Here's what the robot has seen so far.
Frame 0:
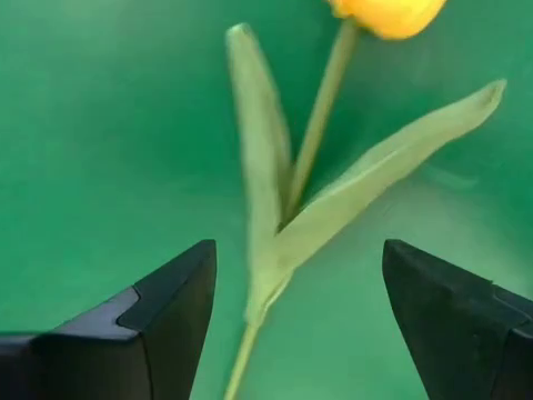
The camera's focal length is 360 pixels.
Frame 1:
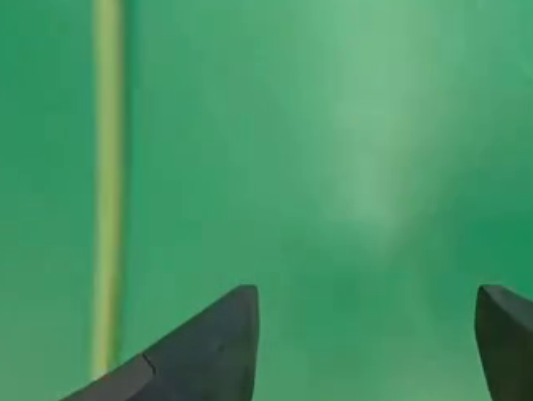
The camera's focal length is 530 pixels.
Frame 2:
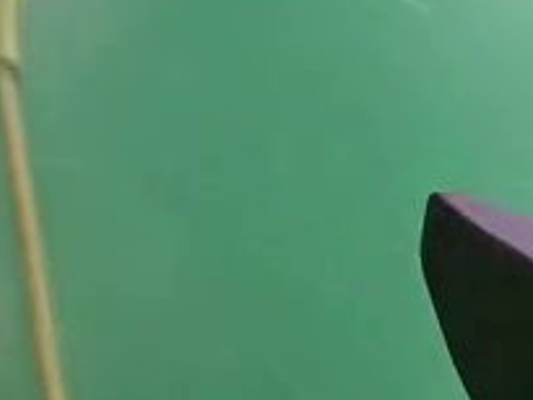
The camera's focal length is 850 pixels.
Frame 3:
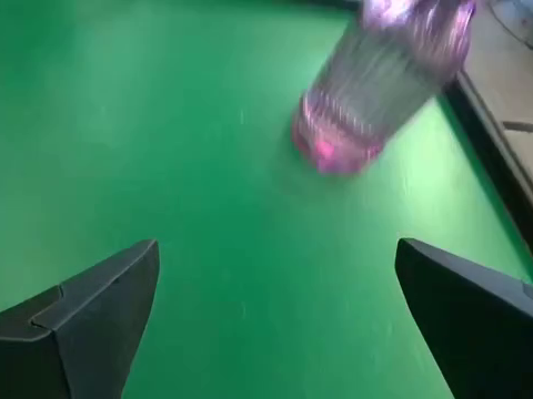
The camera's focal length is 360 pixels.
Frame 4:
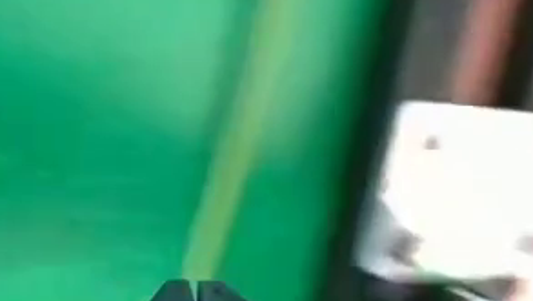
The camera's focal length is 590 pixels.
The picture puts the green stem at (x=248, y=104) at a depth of 16.3 centimeters.
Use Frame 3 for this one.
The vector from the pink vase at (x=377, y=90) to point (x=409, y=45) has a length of 2.8 centimeters.
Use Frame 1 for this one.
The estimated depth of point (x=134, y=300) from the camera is 17.9 centimeters.
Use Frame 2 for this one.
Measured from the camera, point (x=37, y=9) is 25.0 centimeters away.
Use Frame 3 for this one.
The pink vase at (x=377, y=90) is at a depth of 19.8 centimeters.
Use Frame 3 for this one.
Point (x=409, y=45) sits 17.8 centimeters from the camera.
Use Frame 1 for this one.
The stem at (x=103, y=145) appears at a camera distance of 18.3 centimeters.
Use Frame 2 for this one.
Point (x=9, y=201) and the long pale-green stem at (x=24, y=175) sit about 0.8 centimeters from each other.
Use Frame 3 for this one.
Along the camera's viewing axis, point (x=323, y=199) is 24.5 centimeters out.
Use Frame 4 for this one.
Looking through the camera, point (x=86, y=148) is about 14.2 centimeters away.
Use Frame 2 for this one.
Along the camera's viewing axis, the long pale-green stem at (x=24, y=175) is 22.9 centimeters out.
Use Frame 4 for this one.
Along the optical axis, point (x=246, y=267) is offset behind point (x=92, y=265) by 2.6 centimeters.
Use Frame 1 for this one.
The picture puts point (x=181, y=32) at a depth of 17.3 centimeters.
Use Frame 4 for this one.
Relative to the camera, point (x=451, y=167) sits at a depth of 18.4 centimeters.
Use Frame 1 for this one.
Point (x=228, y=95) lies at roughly 16.7 centimeters from the camera.
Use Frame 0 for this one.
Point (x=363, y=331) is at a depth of 14.8 centimeters.
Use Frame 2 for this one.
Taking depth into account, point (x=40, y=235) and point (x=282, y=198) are 7.1 centimeters apart.
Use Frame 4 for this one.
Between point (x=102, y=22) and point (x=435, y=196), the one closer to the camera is point (x=102, y=22).
